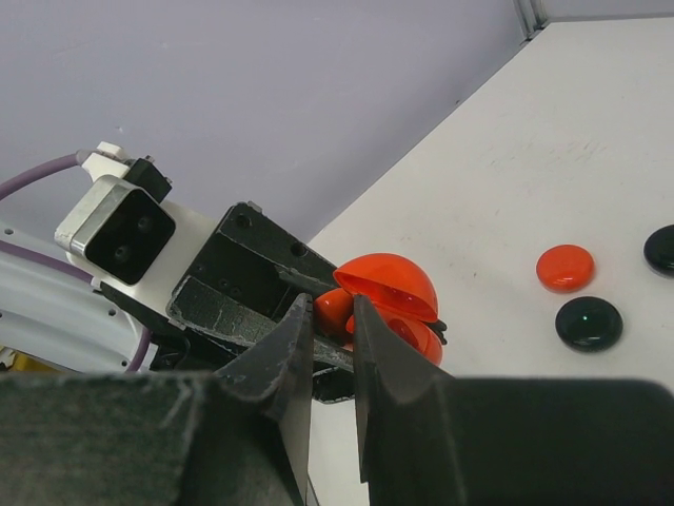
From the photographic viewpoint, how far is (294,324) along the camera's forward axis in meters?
0.11

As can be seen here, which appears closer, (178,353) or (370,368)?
(370,368)

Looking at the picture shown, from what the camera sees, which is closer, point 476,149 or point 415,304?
point 415,304

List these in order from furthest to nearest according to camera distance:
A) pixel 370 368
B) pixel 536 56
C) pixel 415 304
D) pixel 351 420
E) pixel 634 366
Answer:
pixel 536 56 → pixel 351 420 → pixel 634 366 → pixel 415 304 → pixel 370 368

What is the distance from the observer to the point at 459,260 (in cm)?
47.9

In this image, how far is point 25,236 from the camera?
1.050 ft

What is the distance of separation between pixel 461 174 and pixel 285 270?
438mm

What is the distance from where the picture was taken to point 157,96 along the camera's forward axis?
59.6cm

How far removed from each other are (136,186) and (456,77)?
0.72 m

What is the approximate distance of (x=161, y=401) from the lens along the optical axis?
3.3cm

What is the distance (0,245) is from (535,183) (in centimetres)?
52.6

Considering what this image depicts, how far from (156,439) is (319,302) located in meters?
0.12

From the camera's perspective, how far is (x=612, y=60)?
54.4 cm

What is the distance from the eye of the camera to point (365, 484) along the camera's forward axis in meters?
0.08

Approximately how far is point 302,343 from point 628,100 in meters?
0.56

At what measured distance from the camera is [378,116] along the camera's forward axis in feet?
2.43

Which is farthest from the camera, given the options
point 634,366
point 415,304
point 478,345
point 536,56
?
point 536,56

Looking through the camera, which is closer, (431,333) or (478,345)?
(431,333)

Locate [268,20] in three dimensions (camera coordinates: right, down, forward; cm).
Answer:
(-10.5, -34.9, 60.4)

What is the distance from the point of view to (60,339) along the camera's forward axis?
14.03 inches

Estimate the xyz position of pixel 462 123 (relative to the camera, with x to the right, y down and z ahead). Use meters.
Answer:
(0.199, -0.212, 0.655)

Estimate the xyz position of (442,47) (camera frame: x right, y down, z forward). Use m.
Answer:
(0.186, -0.370, 0.725)

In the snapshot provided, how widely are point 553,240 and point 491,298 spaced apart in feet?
0.29
